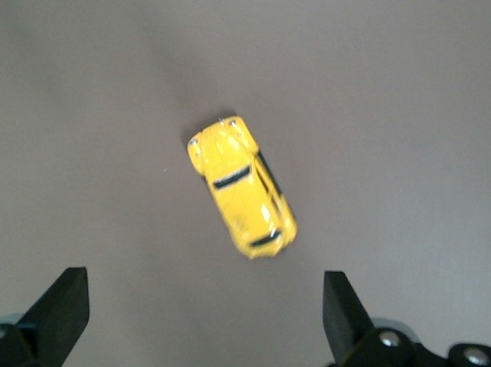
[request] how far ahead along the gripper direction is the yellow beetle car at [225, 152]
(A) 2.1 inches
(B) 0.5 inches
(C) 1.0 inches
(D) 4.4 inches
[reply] (D) 4.4 inches
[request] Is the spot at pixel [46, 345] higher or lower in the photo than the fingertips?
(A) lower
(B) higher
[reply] (A) lower
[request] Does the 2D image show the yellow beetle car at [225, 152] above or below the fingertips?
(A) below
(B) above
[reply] (B) above
